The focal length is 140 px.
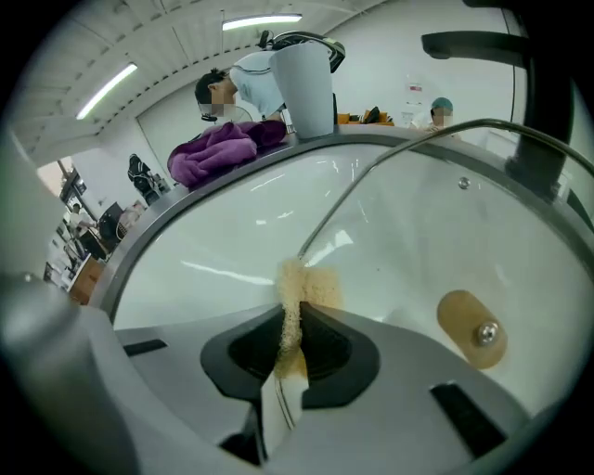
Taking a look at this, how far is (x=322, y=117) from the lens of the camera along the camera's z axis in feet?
0.516

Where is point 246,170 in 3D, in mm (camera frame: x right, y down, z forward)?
(-61, -77, 153)

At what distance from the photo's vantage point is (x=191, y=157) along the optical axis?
16.0cm

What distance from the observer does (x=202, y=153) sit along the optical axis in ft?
0.529

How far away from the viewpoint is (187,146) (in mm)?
155

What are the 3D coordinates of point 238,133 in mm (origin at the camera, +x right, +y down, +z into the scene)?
(-83, -143, 163)

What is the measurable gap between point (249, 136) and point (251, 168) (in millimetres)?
73

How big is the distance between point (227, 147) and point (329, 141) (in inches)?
5.36

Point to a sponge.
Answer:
(311, 282)

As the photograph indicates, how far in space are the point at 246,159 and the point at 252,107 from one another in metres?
4.172

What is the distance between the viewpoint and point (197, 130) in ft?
8.268

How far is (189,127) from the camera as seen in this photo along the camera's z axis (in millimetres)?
2393

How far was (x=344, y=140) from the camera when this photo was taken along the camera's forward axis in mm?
164

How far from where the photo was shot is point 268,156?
155 mm

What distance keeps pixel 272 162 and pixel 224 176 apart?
0.060m
